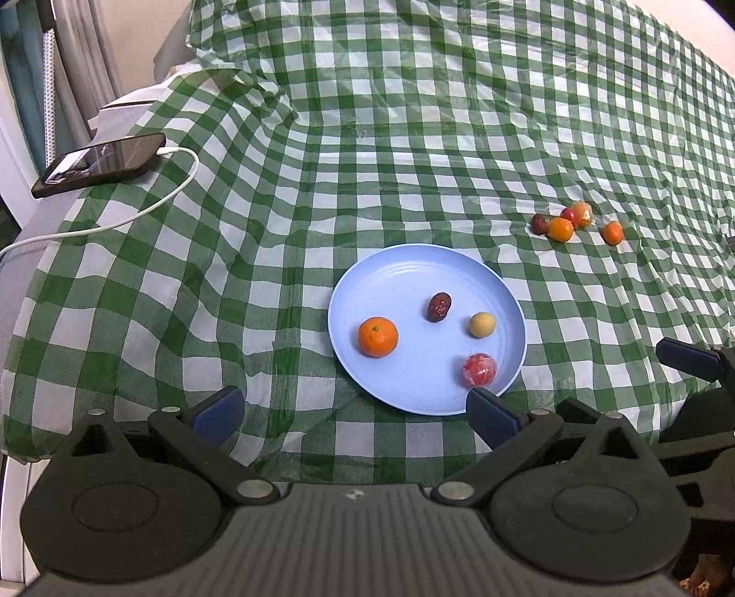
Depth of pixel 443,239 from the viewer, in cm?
The depth is 42.4 cm.

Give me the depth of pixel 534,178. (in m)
0.513 m from the camera.

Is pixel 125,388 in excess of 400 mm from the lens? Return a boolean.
false

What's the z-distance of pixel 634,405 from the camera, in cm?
Estimated at 27.5 cm.

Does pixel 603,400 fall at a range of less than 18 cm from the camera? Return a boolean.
false

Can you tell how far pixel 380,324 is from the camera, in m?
0.312 m from the camera.

